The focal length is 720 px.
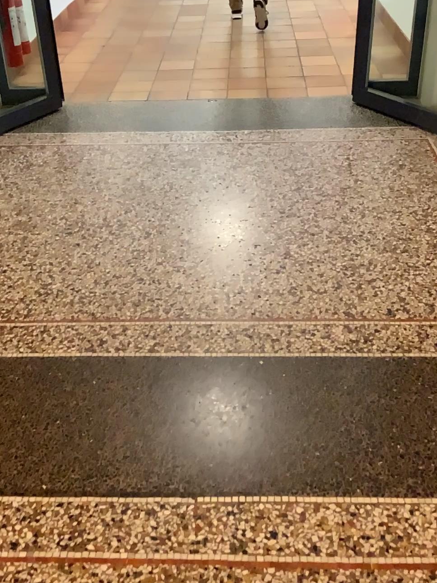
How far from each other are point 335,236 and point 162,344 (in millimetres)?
961

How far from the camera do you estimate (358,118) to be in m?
4.09

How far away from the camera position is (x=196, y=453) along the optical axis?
6.41 feet

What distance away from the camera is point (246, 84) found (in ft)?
15.1

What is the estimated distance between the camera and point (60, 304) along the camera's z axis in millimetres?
2571

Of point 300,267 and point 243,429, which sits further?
point 300,267

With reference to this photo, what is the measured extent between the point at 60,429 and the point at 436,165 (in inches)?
91.6

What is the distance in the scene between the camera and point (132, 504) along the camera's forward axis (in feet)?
5.89

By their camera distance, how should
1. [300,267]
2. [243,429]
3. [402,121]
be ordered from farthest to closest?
[402,121], [300,267], [243,429]

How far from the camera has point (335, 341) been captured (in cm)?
235

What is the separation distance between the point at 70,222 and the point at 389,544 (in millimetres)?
1943

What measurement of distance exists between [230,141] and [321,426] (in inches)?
85.6

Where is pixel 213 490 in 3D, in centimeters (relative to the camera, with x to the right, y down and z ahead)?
(-1, 50, 184)

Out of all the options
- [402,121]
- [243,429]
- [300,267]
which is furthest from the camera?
[402,121]

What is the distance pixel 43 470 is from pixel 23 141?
2.49m

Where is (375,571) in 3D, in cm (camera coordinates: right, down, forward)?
(35, 62, 165)

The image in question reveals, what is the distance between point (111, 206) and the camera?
3225 mm

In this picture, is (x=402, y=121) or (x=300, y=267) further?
(x=402, y=121)

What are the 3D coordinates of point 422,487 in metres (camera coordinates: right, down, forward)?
(0.51, 0.49, 1.84)

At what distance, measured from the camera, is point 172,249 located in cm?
288

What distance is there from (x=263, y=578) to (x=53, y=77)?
10.8 feet

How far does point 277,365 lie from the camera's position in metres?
2.27
